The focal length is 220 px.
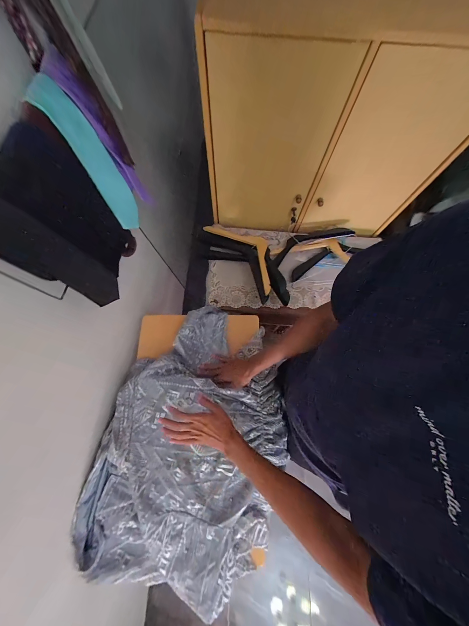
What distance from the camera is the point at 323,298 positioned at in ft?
2.80

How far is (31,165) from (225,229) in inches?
25.15

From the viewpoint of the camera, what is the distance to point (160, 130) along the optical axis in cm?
70.4

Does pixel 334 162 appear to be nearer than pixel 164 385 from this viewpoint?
No

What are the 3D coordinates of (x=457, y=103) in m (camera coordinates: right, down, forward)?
(0.545, -0.510, 0.531)

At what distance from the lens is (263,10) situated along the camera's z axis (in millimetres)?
382

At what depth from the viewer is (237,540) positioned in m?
0.52

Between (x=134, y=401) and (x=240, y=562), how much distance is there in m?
0.47

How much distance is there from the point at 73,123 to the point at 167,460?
0.70 m

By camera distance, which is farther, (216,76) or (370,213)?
(370,213)

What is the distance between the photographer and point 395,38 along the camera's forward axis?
1.280 ft

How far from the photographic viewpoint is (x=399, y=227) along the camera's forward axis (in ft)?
3.01

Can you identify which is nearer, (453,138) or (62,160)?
(62,160)

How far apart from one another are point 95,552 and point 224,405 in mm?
422

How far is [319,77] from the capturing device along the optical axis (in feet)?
1.67

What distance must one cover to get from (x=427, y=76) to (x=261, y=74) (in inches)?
13.91

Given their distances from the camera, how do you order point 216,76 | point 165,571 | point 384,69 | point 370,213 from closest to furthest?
1. point 384,69
2. point 165,571
3. point 216,76
4. point 370,213

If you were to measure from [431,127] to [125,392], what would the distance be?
111.2 cm

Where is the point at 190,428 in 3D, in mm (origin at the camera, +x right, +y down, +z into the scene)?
(-97, 256, 484)

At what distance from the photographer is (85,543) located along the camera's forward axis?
49.6 cm

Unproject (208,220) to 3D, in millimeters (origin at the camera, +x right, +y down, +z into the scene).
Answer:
(-114, -410, 963)

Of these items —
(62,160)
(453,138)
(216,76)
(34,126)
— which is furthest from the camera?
(453,138)

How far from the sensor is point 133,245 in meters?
0.60
